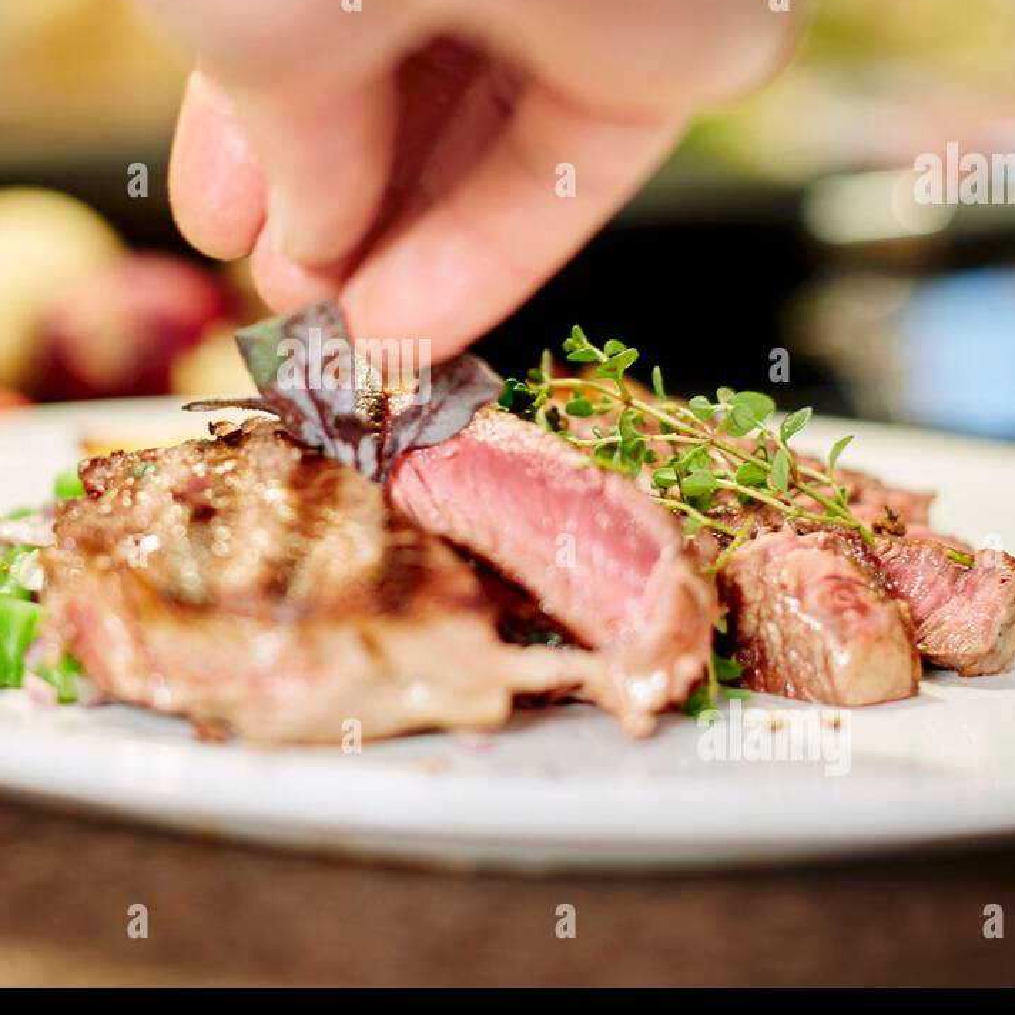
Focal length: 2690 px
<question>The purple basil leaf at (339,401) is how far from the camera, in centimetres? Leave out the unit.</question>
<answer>49.4</answer>
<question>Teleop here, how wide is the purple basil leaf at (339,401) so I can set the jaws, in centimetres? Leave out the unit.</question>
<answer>2.7</answer>
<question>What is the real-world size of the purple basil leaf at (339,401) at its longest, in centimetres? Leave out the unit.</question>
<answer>4.2</answer>
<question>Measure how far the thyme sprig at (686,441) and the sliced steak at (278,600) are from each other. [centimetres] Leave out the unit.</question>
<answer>11.0</answer>
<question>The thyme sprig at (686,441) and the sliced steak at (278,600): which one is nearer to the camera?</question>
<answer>sliced steak</answer>
